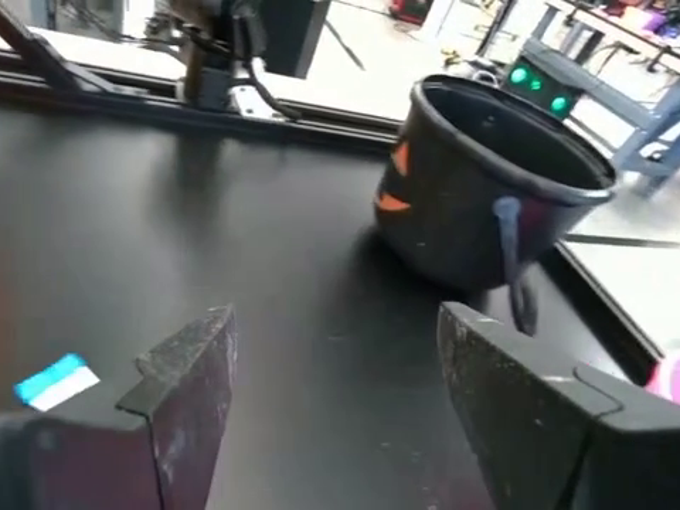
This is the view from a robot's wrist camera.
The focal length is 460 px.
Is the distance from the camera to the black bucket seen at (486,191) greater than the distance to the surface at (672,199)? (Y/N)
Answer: N
